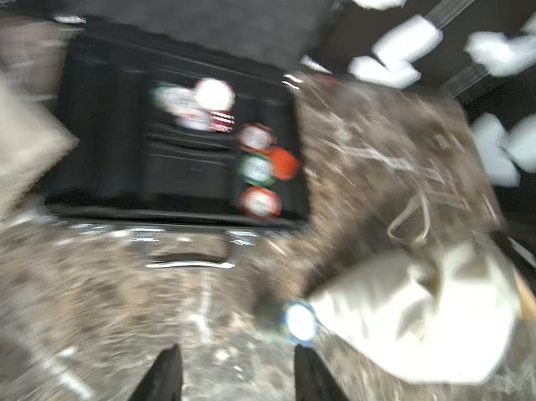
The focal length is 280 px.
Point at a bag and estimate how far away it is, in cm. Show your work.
Position in the image: (427, 318)
Endpoints: (333, 333), (519, 305)
Span in pixels = √((519 − 333)² + (333 − 305)²) = 188 px
Actual span ≈ 19.6 cm
Distance = focal length × actual span / span in pixels = 280 × 19.6 / 188 = 29.2 cm
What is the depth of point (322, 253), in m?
0.377
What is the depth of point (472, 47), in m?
0.521
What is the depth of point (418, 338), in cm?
28.2
